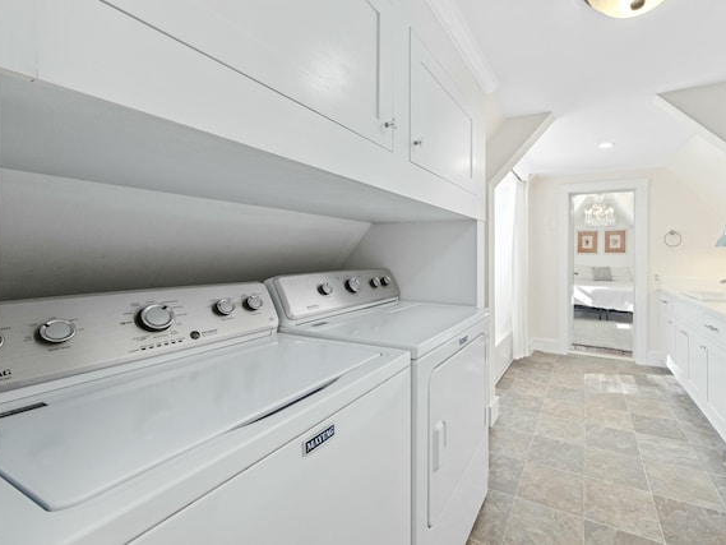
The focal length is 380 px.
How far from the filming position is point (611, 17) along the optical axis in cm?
156

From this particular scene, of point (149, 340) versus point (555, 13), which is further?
point (555, 13)

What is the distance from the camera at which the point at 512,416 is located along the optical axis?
9.52 feet

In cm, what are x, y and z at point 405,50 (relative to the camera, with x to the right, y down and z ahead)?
(13, -70, 118)

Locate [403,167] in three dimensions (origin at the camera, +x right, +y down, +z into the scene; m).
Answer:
(0.13, -0.32, 1.16)

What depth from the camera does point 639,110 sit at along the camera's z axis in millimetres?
2575

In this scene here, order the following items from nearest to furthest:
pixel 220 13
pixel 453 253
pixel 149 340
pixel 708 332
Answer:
pixel 220 13 → pixel 149 340 → pixel 453 253 → pixel 708 332

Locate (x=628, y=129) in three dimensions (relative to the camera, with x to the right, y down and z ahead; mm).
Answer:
(2100, -1129, 2929)

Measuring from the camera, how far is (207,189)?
3.48ft

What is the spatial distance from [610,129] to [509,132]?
0.92 meters

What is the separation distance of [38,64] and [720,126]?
3120mm

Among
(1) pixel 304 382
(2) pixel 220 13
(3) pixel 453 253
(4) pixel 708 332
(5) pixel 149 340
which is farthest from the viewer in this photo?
(4) pixel 708 332

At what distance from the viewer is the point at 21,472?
19.2 inches

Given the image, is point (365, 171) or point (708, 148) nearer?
point (365, 171)

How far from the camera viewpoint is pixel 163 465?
1.65 ft

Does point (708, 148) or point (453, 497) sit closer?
point (453, 497)

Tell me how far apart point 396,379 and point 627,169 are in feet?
15.0

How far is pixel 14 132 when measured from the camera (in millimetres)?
593

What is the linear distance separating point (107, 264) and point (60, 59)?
0.89 metres

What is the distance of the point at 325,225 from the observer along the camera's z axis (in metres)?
1.76

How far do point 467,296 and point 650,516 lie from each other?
138 centimetres

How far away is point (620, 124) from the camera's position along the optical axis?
2822 mm

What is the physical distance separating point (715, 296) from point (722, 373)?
1.22 m
